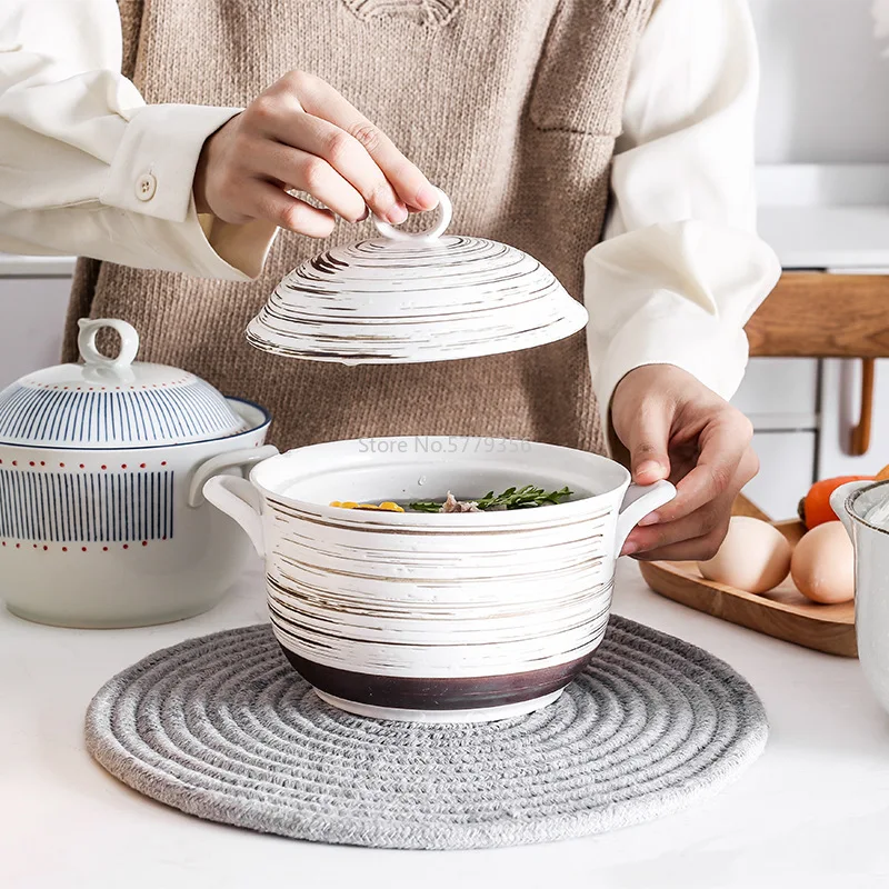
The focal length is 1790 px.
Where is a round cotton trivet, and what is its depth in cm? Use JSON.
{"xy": [426, 772], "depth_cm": 86.4}
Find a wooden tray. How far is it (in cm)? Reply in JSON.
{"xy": [761, 608], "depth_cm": 105.1}
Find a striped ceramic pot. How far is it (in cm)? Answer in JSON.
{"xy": [438, 570], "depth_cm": 88.5}
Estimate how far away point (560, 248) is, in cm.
136.0
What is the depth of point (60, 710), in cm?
94.8
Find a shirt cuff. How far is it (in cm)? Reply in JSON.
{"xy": [171, 198], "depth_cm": 107.0}
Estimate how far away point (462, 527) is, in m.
0.878
